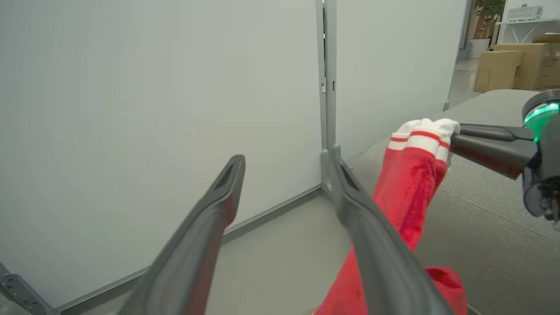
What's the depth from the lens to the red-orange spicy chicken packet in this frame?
no red-orange spicy chicken packet in this image
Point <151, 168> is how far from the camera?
approx. 554 millimeters
